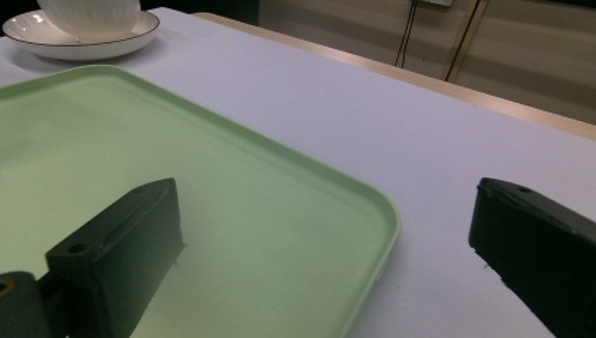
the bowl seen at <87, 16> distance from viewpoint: 35.4 centimeters
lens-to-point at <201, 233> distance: 19.3 centimeters
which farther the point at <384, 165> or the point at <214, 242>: the point at <384, 165>
